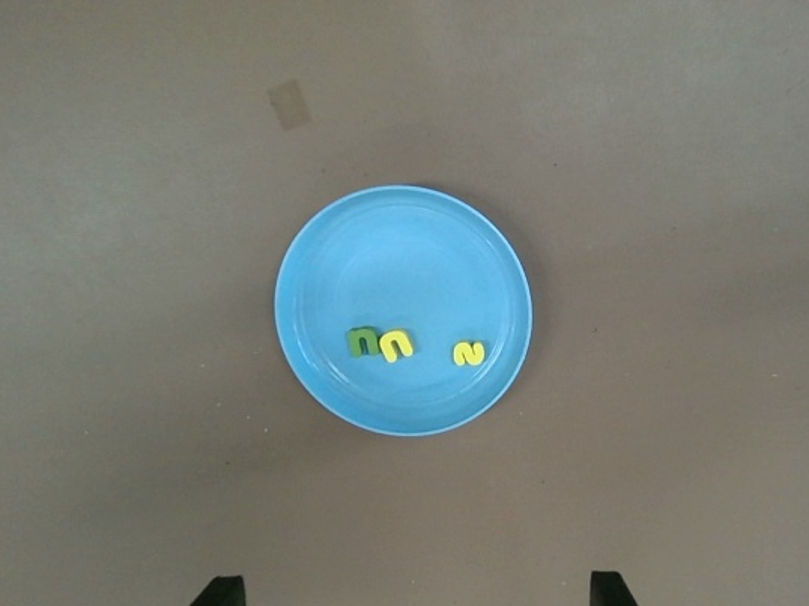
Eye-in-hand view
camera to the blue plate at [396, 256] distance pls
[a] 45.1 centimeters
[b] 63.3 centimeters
[a] 45.1 centimeters
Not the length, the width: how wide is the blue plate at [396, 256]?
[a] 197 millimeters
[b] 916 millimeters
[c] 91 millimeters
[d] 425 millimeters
[a] 197 millimeters
